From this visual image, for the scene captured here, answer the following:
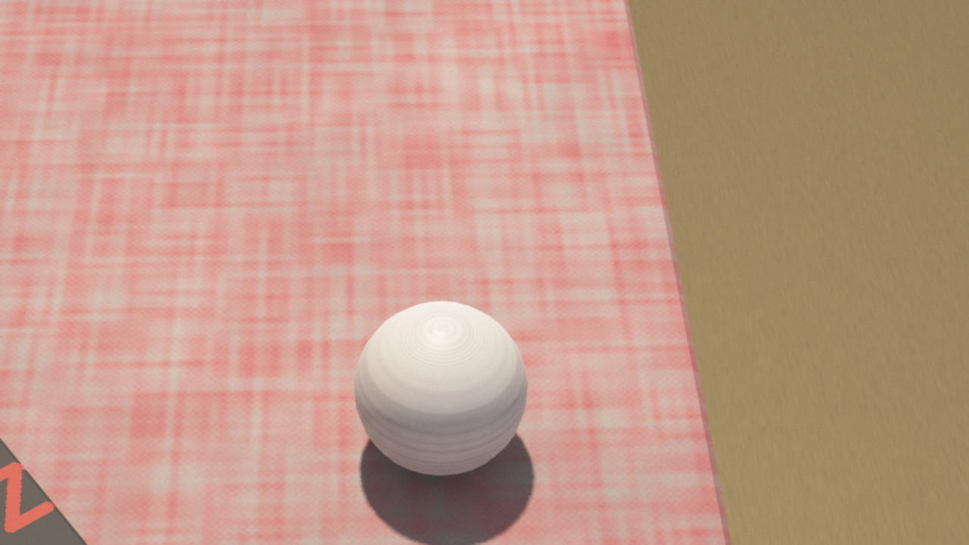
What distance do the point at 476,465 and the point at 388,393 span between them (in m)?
0.030

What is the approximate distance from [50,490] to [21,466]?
101mm

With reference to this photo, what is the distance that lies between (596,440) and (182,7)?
8.63 inches

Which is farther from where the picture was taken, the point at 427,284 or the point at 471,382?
the point at 427,284

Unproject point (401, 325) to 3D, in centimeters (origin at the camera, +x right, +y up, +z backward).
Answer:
(-2.0, -1.3, -44.3)

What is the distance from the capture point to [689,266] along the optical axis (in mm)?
1414

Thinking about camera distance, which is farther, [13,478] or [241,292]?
[241,292]

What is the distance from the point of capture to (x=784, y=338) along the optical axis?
136.3cm

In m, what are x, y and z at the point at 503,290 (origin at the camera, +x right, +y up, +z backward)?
(0.005, -0.005, -0.509)

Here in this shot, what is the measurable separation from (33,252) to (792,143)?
3.556ft

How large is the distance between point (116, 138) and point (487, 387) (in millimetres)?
172

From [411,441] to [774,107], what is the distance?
3.812 feet

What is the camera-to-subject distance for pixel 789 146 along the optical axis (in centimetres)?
152.0

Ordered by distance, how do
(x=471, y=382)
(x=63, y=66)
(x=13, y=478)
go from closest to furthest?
(x=13, y=478), (x=471, y=382), (x=63, y=66)

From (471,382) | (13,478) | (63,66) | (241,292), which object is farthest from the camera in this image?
(63,66)

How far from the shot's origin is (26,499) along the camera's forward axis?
35.0 centimetres

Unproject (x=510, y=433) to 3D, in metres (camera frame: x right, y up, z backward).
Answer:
(0.006, -0.039, -0.447)

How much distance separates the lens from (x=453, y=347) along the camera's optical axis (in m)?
0.436

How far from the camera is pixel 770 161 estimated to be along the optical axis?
4.939 ft

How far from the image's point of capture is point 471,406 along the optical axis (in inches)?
17.10

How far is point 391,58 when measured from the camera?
58.1cm

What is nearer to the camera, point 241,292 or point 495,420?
point 495,420

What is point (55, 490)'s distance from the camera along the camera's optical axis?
0.454 m
